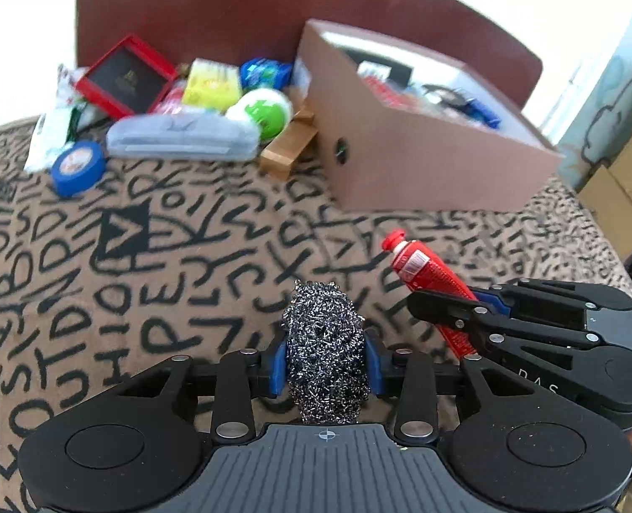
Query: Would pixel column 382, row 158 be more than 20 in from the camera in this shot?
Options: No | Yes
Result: No
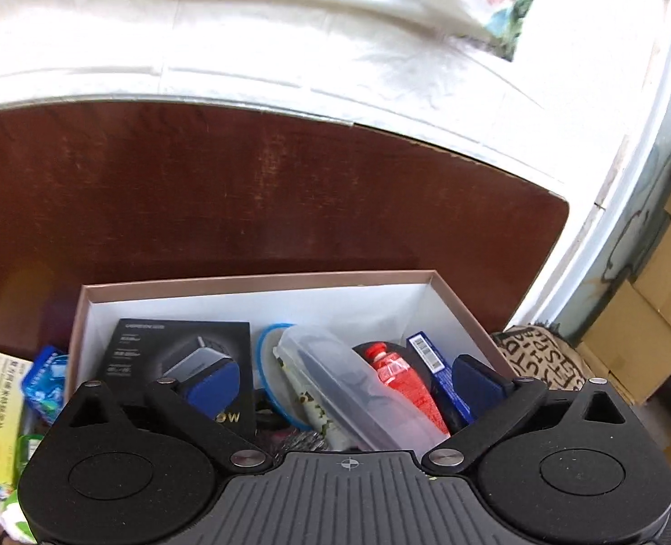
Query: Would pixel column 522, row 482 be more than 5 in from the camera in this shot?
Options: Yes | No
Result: No
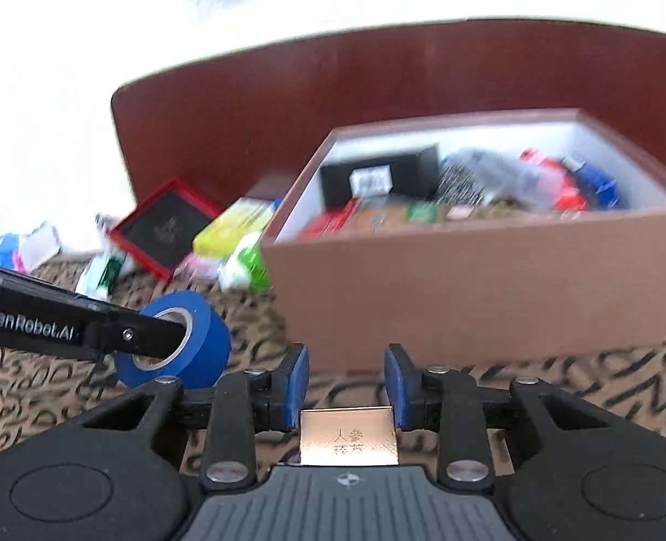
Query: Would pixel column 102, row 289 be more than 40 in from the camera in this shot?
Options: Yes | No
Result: No
